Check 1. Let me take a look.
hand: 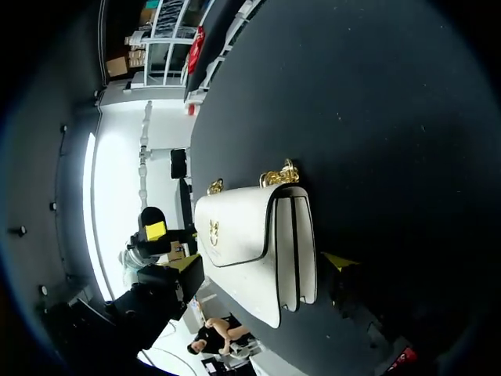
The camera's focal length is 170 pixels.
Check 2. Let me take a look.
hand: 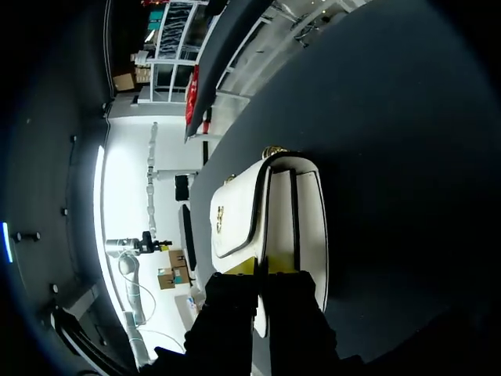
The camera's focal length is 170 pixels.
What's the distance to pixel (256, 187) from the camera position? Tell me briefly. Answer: Approximately 0.115 m.
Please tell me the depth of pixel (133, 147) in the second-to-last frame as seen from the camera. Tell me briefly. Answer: 2.319 m, roughly.
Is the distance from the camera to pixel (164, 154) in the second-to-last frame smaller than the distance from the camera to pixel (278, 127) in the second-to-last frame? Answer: No.
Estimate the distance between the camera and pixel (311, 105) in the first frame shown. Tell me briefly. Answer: Depth: 0.131 m.
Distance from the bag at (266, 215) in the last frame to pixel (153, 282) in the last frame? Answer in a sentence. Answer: I get 3.495 m.
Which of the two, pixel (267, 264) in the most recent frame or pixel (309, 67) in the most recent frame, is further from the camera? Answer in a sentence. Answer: Pixel (309, 67) in the most recent frame is farther.
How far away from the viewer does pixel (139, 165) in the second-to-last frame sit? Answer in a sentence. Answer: Pixel (139, 165) in the second-to-last frame sits about 1.712 m away.
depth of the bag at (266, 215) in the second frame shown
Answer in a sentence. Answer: It's roughly 0.111 m from the lens.
